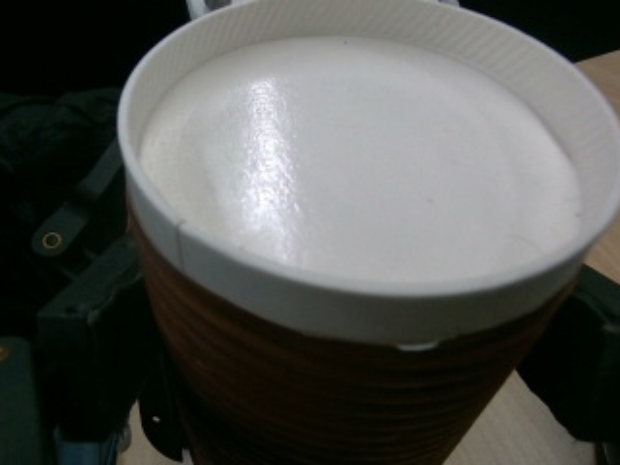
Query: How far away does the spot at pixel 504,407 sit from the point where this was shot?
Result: It's about 22.4 cm away.
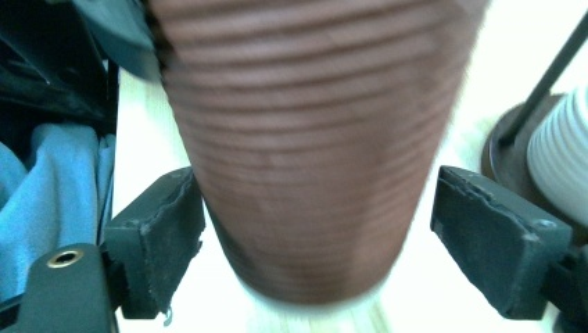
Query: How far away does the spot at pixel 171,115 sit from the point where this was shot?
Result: It's about 25.1 cm away.
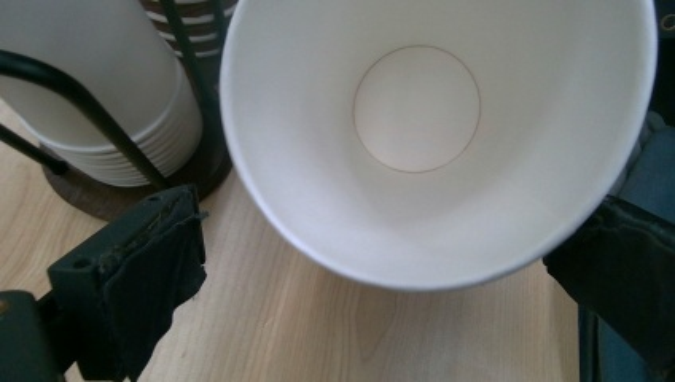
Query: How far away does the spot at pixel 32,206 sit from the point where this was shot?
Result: It's about 19.7 cm away.
